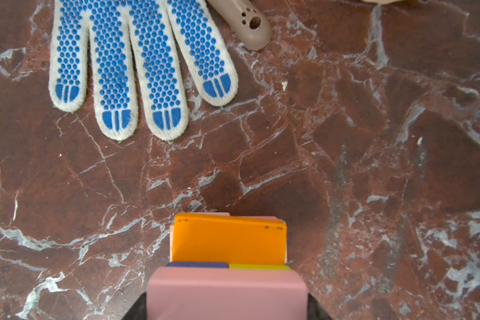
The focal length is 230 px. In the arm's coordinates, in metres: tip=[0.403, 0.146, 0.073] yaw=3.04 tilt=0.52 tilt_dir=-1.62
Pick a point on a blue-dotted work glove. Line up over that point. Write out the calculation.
Blue-dotted work glove: at (130, 10)
Going straight down, the gripper lands at: (220, 304)
Error right in the picture ≈ -0.064 m
Error up in the picture ≈ 0.161 m
Picture right, in the arm's axes = (cos(yaw), sin(yaw)) = (cos(3.04), sin(3.04)) = (-0.995, 0.101)
Picture up, in the arm's axes = (-sin(yaw), cos(yaw)) = (-0.101, -0.995)
Move = error right · picture right + error up · picture up = -0.064 · (-0.995, 0.101) + 0.161 · (-0.101, -0.995) = (0.047, -0.167) m
Goal = tip + move = (0.403, 0.146) + (0.047, -0.167) = (0.450, -0.021) m
Distance to move = √(0.047² + (-0.167)²) = 0.173 m
Lined up before moving (within 0.02 m)? 0.173 ≥ 0.02, so no
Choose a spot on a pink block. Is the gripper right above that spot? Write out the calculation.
Pink block: at (225, 317)
Going straight down, the gripper lands at: (220, 304)
Error right in the picture ≈ 0.003 m
Error up in the picture ≈ 0.001 m
Picture right, in the arm's axes = (cos(yaw), sin(yaw)) = (cos(3.04), sin(3.04)) = (-0.995, 0.101)
Picture up, in the arm's axes = (-sin(yaw), cos(yaw)) = (-0.101, -0.995)
Move = error right · picture right + error up · picture up = 0.003 · (-0.995, 0.101) + 0.001 · (-0.101, -0.995) = (-0.003, -0.001) m
Goal = tip + move = (0.403, 0.146) + (-0.003, -0.001) = (0.400, 0.145) m
Distance to move = √((-0.003)² + (-0.001)²) = 0.003 m
Lined up (within 0.02 m)? 0.003 < 0.02, so yes
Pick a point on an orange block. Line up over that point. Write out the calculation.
Orange block: at (210, 237)
Going straight down, the gripper lands at: (220, 304)
Error right in the picture ≈ -0.005 m
Error up in the picture ≈ 0.022 m
Picture right, in the arm's axes = (cos(yaw), sin(yaw)) = (cos(3.04), sin(3.04)) = (-0.995, 0.101)
Picture up, in the arm's axes = (-sin(yaw), cos(yaw)) = (-0.101, -0.995)
Move = error right · picture right + error up · picture up = -0.005 · (-0.995, 0.101) + 0.022 · (-0.101, -0.995) = (0.003, -0.022) m
Goal = tip + move = (0.403, 0.146) + (0.003, -0.022) = (0.406, 0.124) m
Distance to move = √(0.003² + (-0.022)²) = 0.022 m
Lined up before moving (within 0.02 m)? 0.022 ≥ 0.02, so no
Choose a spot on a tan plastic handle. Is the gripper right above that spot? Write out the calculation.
Tan plastic handle: at (247, 21)
Going straight down, the gripper lands at: (220, 304)
Error right in the picture ≈ 0.017 m
Error up in the picture ≈ 0.148 m
Picture right, in the arm's axes = (cos(yaw), sin(yaw)) = (cos(3.04), sin(3.04)) = (-0.995, 0.101)
Picture up, in the arm's axes = (-sin(yaw), cos(yaw)) = (-0.101, -0.995)
Move = error right · picture right + error up · picture up = 0.017 · (-0.995, 0.101) + 0.148 · (-0.101, -0.995) = (-0.032, -0.146) m
Goal = tip + move = (0.403, 0.146) + (-0.032, -0.146) = (0.371, 0.000) m
Distance to move = √((-0.032)² + (-0.146)²) = 0.149 m
Lined up (within 0.02 m)? 0.149 ≥ 0.02, so no
